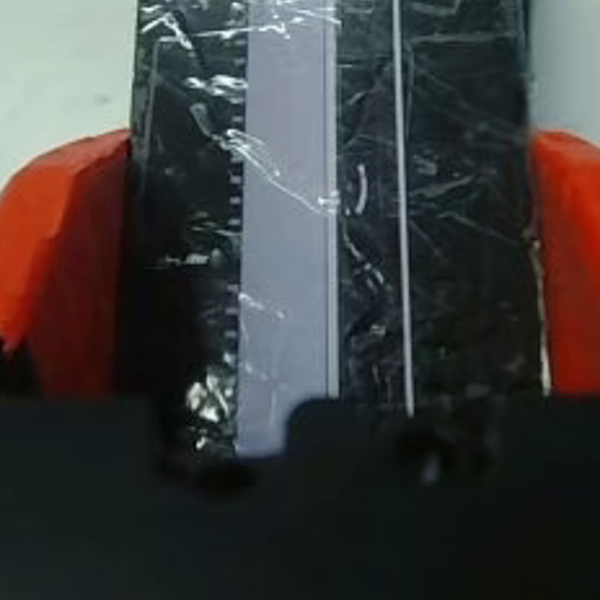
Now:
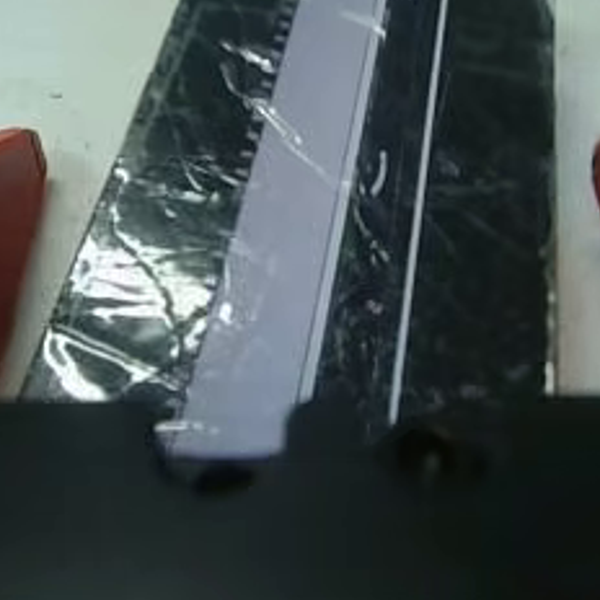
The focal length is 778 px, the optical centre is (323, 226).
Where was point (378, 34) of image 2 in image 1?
moved
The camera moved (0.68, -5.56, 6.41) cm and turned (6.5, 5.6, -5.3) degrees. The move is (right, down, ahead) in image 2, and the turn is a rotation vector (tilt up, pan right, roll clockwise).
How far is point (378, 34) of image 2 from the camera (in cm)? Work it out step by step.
Same point in image 1: it moved, so can't triangulate
Depth by eye ≈ 12.6 cm
